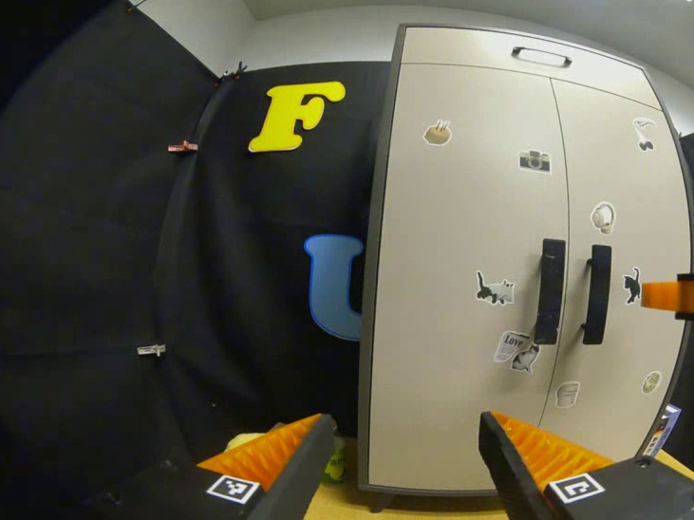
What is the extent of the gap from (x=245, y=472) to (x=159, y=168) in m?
0.967

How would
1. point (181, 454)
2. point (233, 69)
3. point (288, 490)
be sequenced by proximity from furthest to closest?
point (233, 69) → point (181, 454) → point (288, 490)

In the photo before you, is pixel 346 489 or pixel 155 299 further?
pixel 155 299

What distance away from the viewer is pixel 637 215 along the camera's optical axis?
0.287 meters

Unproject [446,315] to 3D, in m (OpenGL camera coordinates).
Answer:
(0.126, -0.081, -0.367)

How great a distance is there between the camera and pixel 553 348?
322 millimetres

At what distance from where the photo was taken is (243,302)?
33.20 inches

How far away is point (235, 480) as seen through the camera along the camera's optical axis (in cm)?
7.0

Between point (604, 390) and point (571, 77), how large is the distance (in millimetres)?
596

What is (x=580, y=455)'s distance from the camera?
65 mm

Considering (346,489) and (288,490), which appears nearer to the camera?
(288,490)

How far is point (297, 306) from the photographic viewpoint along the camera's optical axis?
83.8cm

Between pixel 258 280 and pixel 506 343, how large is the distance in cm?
68.4

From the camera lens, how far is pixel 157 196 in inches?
30.69

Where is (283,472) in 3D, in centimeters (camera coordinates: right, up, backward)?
(-2.8, -8.6, -8.4)

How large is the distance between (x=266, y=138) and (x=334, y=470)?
1.040m

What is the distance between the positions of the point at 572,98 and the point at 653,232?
0.280 m

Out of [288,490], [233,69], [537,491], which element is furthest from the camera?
[233,69]

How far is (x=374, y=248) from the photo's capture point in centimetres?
39.5

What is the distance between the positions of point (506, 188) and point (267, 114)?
0.835 meters

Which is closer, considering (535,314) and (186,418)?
(535,314)

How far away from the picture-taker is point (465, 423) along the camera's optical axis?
35.4 centimetres

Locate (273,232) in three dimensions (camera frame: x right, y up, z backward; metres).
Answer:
(-0.211, 0.088, -0.850)
